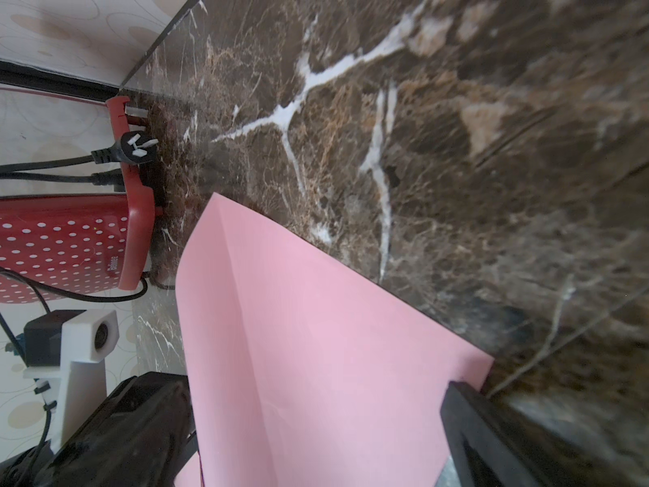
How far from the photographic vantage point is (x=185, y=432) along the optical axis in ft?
0.343

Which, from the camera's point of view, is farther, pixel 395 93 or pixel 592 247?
pixel 395 93

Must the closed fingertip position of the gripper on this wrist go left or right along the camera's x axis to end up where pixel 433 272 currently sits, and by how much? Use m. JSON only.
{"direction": "right", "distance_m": 0.043}

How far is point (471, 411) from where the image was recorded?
85mm

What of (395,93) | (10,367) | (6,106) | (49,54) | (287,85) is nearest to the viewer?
(395,93)

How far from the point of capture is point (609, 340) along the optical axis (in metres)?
0.072

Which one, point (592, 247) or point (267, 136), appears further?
point (267, 136)

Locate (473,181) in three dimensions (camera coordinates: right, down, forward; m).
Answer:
(0.048, -0.019, 0.090)

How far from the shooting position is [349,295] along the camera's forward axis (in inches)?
5.12

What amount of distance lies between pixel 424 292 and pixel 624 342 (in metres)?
0.051

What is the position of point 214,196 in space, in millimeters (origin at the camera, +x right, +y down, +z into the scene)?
(-93, -37, 227)

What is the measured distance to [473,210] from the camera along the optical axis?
3.58 inches

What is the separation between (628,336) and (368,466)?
11.0cm

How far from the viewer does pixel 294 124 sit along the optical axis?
5.81 inches

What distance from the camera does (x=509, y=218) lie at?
0.276ft

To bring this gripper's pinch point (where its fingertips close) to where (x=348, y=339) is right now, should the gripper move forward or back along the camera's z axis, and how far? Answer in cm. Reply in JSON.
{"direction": "forward", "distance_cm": 3.6}

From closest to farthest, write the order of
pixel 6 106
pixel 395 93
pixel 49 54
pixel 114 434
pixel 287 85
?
pixel 114 434
pixel 395 93
pixel 287 85
pixel 6 106
pixel 49 54

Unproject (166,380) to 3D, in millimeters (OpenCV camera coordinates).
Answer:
(-126, 102, 213)

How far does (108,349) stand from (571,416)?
23.3 cm

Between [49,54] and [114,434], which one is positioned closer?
[114,434]

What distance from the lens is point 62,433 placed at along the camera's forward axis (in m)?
0.157

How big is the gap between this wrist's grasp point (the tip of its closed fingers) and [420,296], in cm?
5.2

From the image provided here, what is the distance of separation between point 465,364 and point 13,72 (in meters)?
0.778

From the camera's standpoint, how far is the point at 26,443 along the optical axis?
1.951ft

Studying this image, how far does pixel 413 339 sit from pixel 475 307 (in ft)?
0.087

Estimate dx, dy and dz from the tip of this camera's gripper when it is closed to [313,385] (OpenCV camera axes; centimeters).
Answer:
(-0.4, 2.3, 5.6)

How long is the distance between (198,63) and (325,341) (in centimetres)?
23.3
